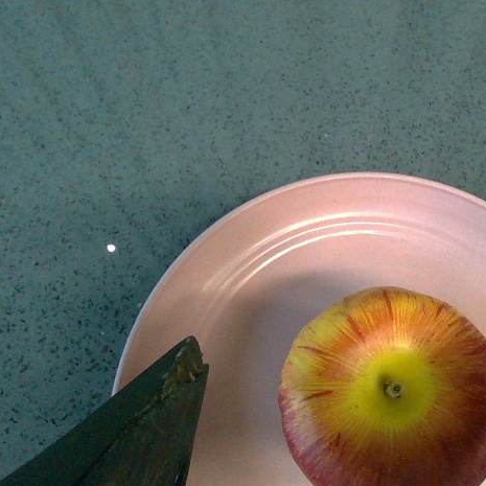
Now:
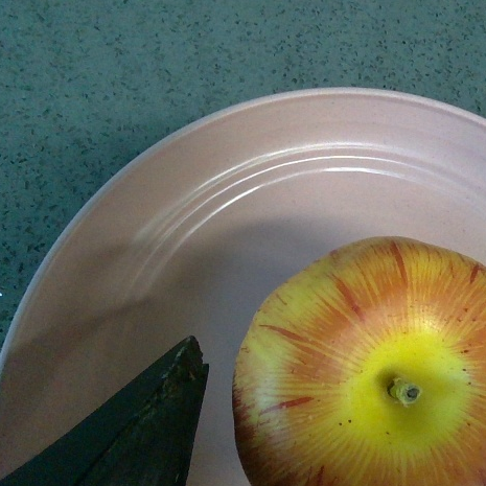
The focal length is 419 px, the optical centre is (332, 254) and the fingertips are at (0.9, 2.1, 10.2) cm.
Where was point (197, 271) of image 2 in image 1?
[246, 312]
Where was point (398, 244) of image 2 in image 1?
[388, 291]
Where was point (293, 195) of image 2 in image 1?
[318, 254]
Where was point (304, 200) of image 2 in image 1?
[326, 257]
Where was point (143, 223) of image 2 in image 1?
[208, 278]
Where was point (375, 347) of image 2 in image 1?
[373, 359]
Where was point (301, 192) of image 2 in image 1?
[324, 252]
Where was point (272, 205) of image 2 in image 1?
[302, 262]
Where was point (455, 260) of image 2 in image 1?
[426, 302]
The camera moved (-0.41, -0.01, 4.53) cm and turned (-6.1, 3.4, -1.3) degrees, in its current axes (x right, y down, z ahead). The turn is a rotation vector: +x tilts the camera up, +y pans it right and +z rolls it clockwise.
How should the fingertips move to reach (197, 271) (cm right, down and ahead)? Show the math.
Same point in image 1: (246, 312)
Lens distortion: small
With the camera's turn undone = (246, 312) rotated by (6.1, -3.4, 1.3) degrees = (220, 265)
Parallax in x = 220 - 197 = 23 px
Pixels from centre = 220 - 332 = -112 px
Depth = (focal length × move right - pixels from centre × move ahead) / parallax = (419 × (-0.41) - (-112) × 4.53) / 23 = (-171.79 - (-507.36)) / 23 = 335.57 / 23 = 14.6 cm
Right of the camera = (x - centre x) × depth / focal length = (197 - 332) × 14.6 / 419 = -4.7 cm
Down from the camera = (y - centre y) × depth / focal length = (271 - 254) × 14.6 / 419 = 0.6 cm
From the fingertips = (right, down, depth) - fingertips = (-4.7, 0.6, 14.6) - (0.9, 2.1, 10.2) = (-5.6, -1.5, 4.4) cm
Between the fingers? no
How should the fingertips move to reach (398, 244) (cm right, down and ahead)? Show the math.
Same point in image 1: (388, 291)
Lens distortion: small
With the camera's turn undone = (388, 291) rotated by (6.1, -3.4, 1.3) degrees = (362, 247)
Parallax in x = 362 - 398 = -36 px
Pixels from centre = 362 - 332 = 30 px
Depth = (focal length × move right - pixels from centre × move ahead) / parallax = (419 × (-0.41) - 30 × 4.53) / (-36) = (-171.79 - 135.9) / (-36) = -307.69 / (-36) = 8.5 cm
Right of the camera = (x - centre x) × depth / focal length = (398 - 332) × 8.5 / 419 = 1.3 cm
Down from the camera = (y - centre y) × depth / focal length = (244 - 254) × 8.5 / 419 = -0.2 cm
From the fingertips = (right, down, depth) - fingertips = (1.3, -0.2, 8.5) - (0.9, 2.1, 10.2) = (0.4, -2.3, -1.7) cm
Between the fingers? no
